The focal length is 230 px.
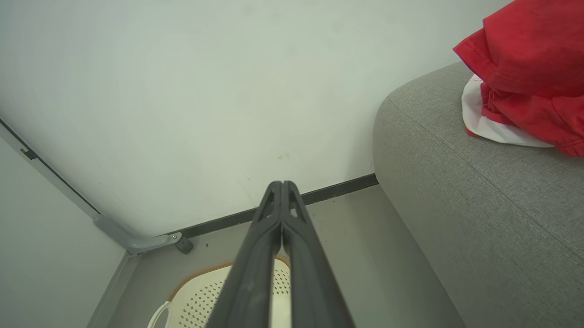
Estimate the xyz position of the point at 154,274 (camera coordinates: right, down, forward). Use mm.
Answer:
(-489, 391, 750)

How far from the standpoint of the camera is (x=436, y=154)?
32.3cm

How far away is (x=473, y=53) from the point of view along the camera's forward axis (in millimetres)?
249

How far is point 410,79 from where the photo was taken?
1.822 ft

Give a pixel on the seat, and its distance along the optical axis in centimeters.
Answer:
(481,192), 25.0 centimeters

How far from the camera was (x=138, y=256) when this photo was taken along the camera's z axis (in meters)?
0.813

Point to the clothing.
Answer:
(528, 76)

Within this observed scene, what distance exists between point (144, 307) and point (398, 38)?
102.2 cm

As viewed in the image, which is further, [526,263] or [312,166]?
[312,166]

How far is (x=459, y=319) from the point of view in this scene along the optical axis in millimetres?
396

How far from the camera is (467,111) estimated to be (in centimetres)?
30.3

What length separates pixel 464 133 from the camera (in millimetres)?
302

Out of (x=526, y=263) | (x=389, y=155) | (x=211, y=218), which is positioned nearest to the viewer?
(x=526, y=263)

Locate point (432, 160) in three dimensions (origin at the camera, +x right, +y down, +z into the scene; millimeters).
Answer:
(208, -6, 329)

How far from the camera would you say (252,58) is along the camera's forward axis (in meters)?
0.521

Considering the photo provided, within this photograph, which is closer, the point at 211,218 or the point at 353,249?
the point at 353,249

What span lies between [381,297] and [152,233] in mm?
815

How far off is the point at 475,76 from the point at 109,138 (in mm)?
837

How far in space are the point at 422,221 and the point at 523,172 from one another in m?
0.176
